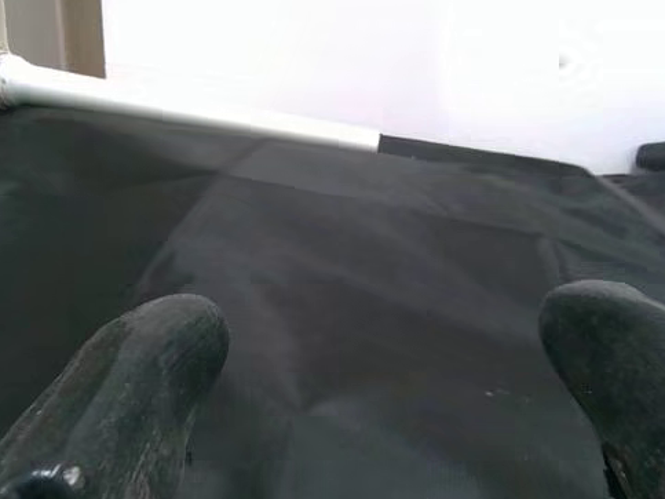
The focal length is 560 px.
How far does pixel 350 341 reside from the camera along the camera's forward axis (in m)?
0.26

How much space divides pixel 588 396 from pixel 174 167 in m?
0.39

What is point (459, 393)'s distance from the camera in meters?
0.24

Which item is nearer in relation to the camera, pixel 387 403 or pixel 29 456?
pixel 29 456

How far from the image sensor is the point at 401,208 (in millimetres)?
410

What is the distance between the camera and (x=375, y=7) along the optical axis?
630 millimetres

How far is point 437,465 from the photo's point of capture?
7.75 inches

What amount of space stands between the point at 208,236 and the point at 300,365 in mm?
130

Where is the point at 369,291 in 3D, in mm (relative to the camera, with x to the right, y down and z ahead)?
(20, 23, 307)

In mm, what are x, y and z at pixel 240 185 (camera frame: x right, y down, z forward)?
(-68, -48, 414)

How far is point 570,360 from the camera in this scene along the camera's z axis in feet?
0.30

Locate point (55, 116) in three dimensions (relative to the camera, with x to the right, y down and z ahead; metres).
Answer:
(-0.250, -0.120, 0.506)

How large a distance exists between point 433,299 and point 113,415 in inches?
10.06

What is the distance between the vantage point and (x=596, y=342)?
85 millimetres

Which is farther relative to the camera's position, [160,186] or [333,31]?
[333,31]

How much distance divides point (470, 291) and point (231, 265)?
0.448ft

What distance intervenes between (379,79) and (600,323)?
60.9cm

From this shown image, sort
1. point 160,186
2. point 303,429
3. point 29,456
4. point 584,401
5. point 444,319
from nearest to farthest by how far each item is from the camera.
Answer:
point 29,456, point 584,401, point 303,429, point 444,319, point 160,186

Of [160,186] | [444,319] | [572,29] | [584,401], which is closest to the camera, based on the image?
[584,401]

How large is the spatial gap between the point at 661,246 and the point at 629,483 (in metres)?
0.44

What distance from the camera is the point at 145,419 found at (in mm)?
68

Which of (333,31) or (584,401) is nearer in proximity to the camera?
(584,401)

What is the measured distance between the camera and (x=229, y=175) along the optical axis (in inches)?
16.91
